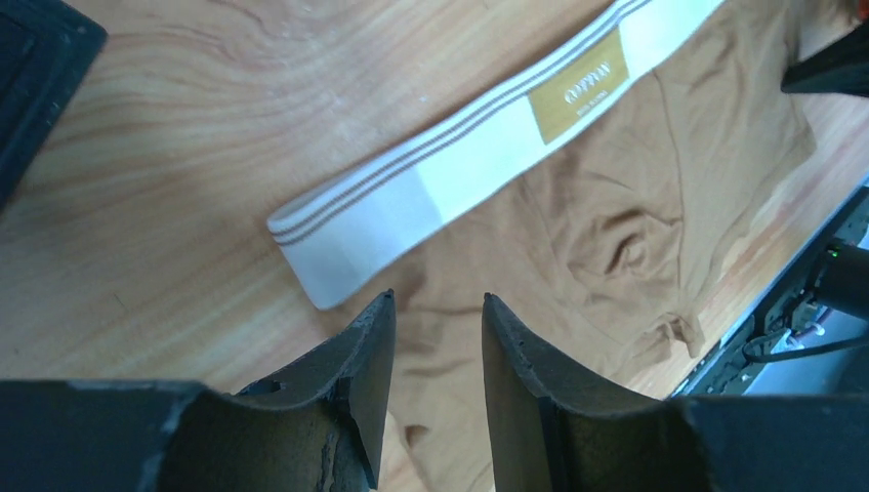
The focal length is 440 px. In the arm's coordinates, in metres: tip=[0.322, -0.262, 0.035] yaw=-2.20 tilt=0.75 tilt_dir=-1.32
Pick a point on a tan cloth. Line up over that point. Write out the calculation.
Tan cloth: pixel (595, 243)
Spot straight below the gripper: (401, 274)
Error right in the picture ~ 0.114 m
Error up in the picture ~ -0.006 m, ignoring height (the point only appears above the landing spot because of the viewpoint)
Picture right, in the arm's axes = (cos(yaw), sin(yaw)) = (cos(-2.20), sin(-2.20)) = (-0.589, -0.808)
Picture up, in the arm's axes = (-sin(yaw), cos(yaw)) = (0.808, -0.589)
Move = error right * picture right + error up * picture up = 0.114 * (-0.589, -0.808) + (-0.006) * (0.808, -0.589) = (-0.072, -0.089) m
New position = tip + move = (0.322, -0.262) + (-0.072, -0.089) = (0.250, -0.351) m
Distance to move = sqrt((-0.072)**2 + (-0.089)**2) = 0.114 m
Lined up to begin with (within 0.02 m)? 0.114 >= 0.02, so no
